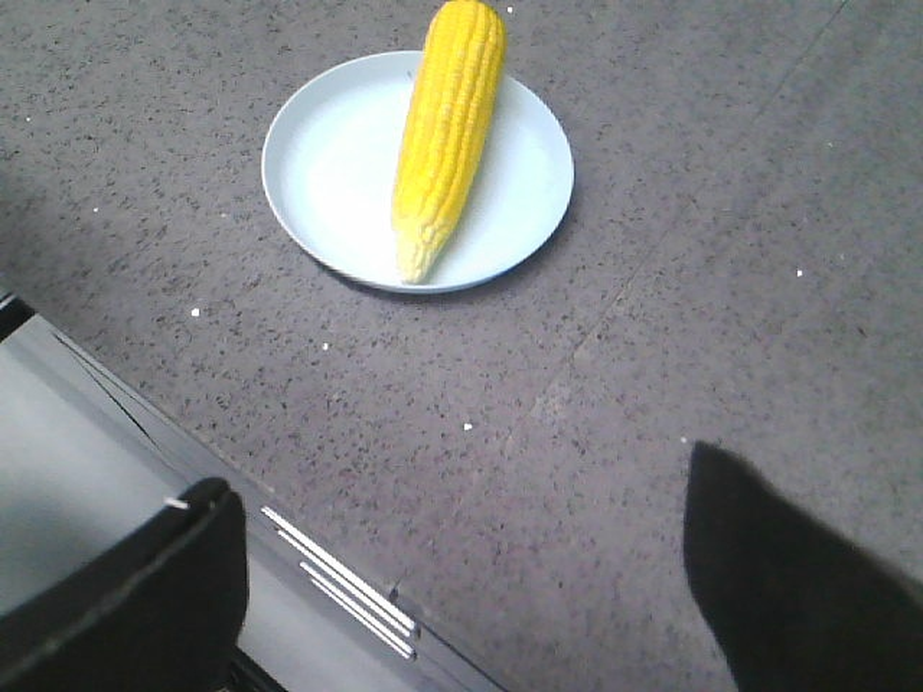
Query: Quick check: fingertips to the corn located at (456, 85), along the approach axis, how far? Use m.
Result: about 0.325 metres
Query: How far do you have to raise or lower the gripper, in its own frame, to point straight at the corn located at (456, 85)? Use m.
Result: up: 0.059 metres
